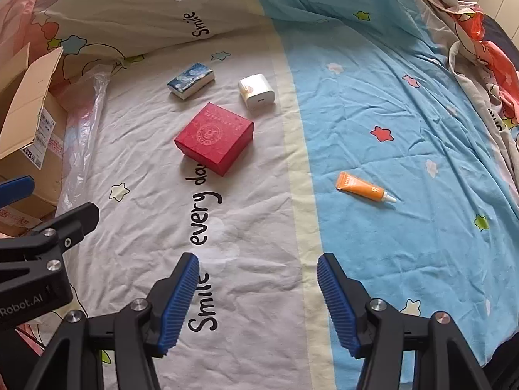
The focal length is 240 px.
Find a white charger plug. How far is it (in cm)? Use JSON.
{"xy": [256, 91], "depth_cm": 29.9}
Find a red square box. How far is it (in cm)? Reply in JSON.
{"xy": [214, 138], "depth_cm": 26.3}
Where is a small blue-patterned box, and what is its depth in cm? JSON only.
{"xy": [191, 80], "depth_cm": 31.9}
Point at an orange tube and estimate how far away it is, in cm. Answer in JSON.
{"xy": [364, 187], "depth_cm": 25.6}
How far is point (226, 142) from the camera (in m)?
0.261
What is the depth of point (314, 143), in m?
0.292
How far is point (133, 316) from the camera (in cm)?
6.8
